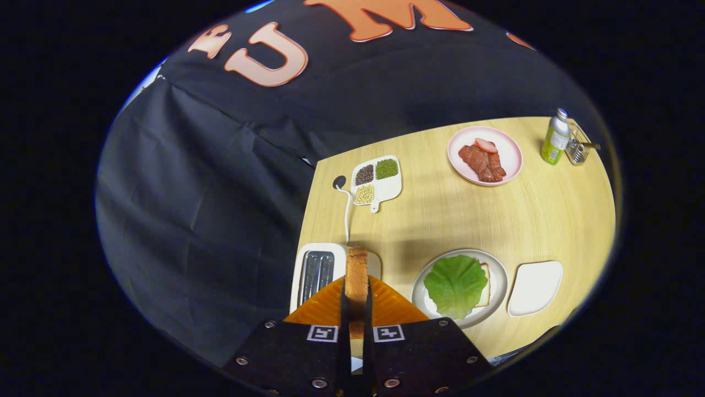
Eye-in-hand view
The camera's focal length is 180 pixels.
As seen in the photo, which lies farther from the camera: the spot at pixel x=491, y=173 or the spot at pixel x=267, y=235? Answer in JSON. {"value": "spot at pixel x=267, y=235"}
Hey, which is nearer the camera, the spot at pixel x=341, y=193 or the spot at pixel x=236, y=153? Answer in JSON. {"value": "spot at pixel x=341, y=193"}
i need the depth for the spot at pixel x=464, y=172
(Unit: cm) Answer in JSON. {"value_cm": 40}
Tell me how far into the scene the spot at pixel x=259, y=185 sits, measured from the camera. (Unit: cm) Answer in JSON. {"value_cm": 85}
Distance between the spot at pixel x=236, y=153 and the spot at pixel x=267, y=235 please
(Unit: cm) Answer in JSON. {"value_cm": 51}
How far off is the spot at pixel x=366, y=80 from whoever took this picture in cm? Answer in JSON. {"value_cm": 44}
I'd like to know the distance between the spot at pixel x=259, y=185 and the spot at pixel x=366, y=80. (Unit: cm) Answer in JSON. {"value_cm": 76}
